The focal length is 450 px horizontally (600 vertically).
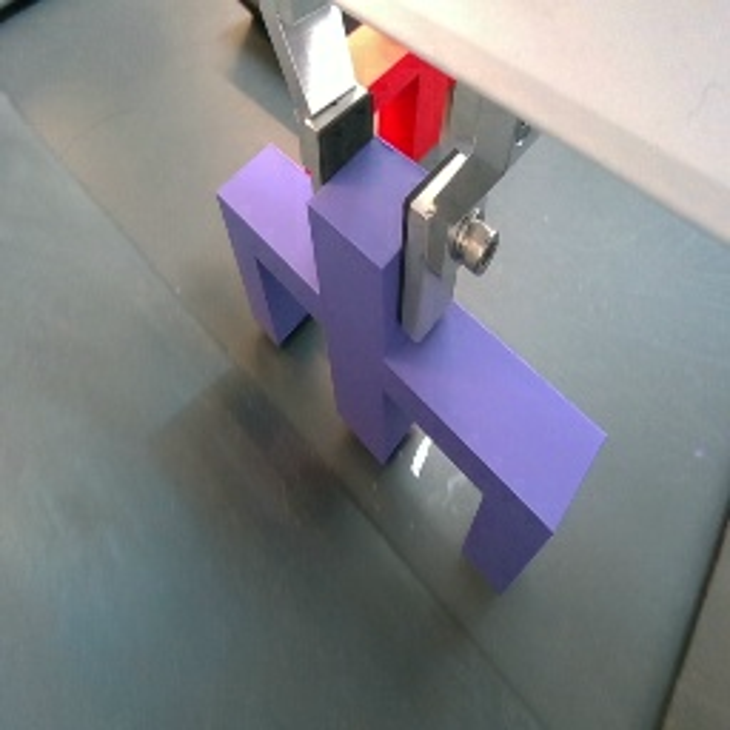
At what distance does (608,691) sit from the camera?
7.01 inches

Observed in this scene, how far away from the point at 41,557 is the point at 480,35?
0.758 ft

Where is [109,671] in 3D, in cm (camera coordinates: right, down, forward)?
(-10.1, 9.5, 18.1)

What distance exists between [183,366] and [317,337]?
70mm

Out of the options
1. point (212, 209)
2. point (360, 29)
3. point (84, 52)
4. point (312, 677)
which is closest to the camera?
point (312, 677)

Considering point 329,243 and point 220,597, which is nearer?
point 329,243

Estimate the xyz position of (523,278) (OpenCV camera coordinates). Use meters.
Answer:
(0.096, -0.038, 0.257)

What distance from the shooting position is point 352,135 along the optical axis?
0.135 meters

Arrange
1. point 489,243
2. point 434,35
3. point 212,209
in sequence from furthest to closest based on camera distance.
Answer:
1. point 212,209
2. point 489,243
3. point 434,35

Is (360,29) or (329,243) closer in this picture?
(329,243)

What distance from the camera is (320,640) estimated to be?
18.2 centimetres

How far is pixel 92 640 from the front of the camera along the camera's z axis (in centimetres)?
18.5

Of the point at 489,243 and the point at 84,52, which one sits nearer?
the point at 489,243

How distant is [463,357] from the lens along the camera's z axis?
0.148 metres

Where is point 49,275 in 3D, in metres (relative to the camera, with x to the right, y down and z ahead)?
(-0.176, -0.038, 0.252)

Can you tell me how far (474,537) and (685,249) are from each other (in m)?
0.202

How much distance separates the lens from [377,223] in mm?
128

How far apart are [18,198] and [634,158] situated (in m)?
0.329

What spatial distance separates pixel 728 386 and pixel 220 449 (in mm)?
260

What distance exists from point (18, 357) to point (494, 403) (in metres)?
0.244

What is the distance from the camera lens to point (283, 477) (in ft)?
0.682

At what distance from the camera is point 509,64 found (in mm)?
67

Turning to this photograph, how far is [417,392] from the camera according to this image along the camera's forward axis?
0.475 feet
